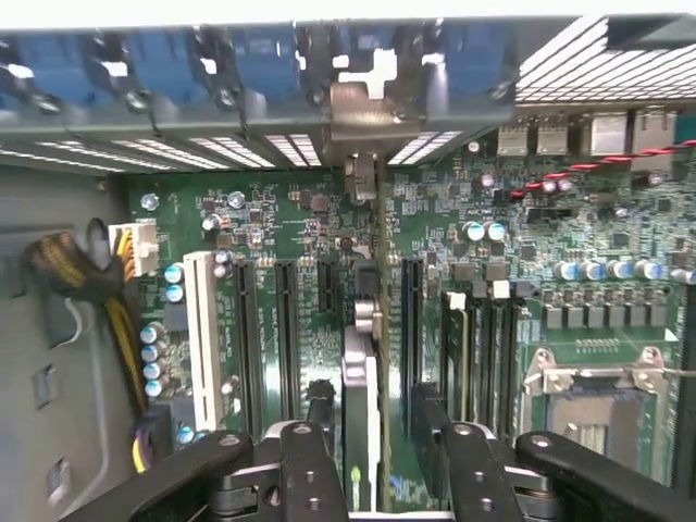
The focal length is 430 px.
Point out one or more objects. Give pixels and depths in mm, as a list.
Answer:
- processor socket (594,402): 219 mm
- gpu (363,375): 147 mm

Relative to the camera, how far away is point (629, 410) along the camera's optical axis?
22.0 cm

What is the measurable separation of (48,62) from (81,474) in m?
0.167

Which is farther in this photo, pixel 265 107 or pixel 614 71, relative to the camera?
pixel 614 71

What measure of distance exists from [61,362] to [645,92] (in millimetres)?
245

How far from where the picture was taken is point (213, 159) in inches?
6.21

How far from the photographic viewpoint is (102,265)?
19.4 cm

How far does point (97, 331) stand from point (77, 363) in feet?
0.059

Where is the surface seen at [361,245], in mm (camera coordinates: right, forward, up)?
(7, 210, 10)

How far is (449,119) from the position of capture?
0.099 metres

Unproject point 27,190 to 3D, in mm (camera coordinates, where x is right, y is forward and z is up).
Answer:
(-113, 149, 27)

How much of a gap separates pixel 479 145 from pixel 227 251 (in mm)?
130

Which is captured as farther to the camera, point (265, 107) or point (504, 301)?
point (504, 301)

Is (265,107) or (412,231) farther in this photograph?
(412,231)

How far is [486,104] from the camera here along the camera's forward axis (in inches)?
3.81

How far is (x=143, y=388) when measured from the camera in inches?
8.46

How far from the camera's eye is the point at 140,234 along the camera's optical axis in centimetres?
19.0

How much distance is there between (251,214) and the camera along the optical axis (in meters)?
0.208
